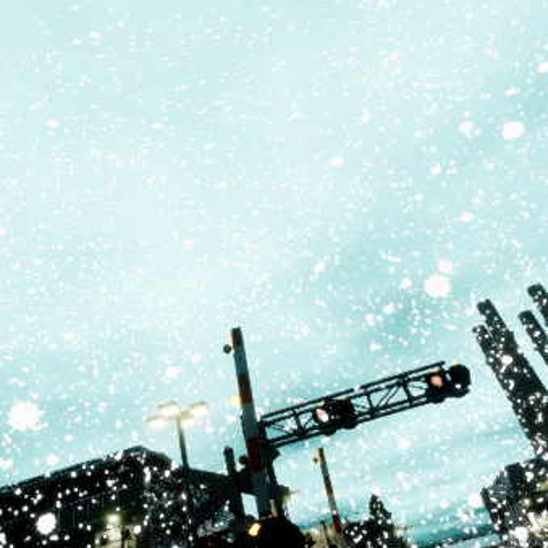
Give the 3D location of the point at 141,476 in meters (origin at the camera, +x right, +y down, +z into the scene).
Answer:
(-9.74, 14.28, 36.83)

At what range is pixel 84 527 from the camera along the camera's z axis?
118 ft

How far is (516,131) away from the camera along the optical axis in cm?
454

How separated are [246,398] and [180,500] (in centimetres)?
3740

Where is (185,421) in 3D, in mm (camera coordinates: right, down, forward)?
(-3803, 5938, 21120)

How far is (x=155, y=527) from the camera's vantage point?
121 ft

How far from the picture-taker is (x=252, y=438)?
32.7ft

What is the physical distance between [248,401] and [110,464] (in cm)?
3018

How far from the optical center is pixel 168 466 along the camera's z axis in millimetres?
38297

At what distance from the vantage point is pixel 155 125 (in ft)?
18.5

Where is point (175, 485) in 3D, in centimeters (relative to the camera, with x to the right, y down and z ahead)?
(-852, 1734, 4306)

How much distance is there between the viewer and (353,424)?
19.9m

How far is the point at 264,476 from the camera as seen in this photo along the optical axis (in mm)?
9607

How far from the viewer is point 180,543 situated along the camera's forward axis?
4029cm
